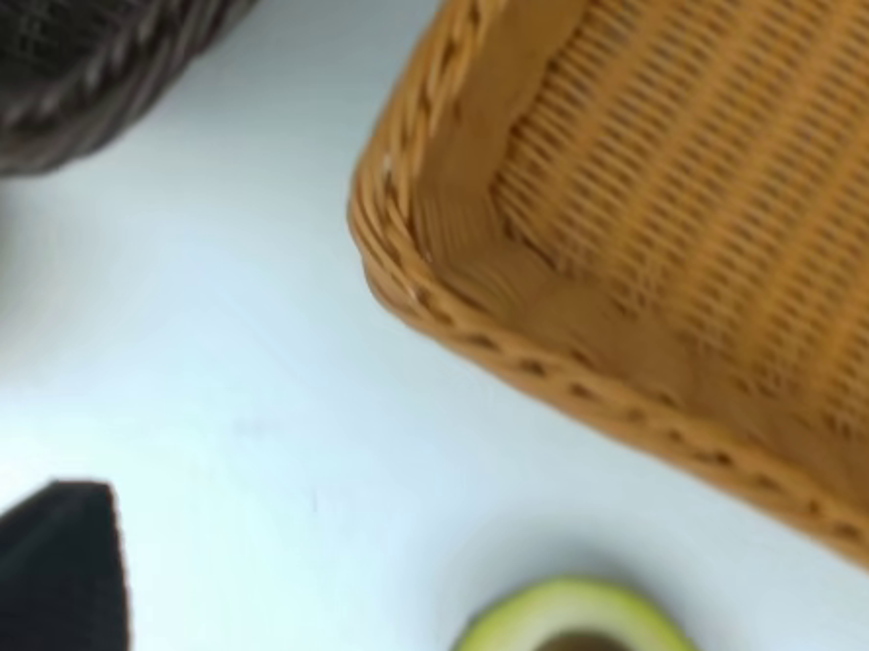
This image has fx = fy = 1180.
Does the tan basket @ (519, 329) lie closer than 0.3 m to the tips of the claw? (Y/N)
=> Y
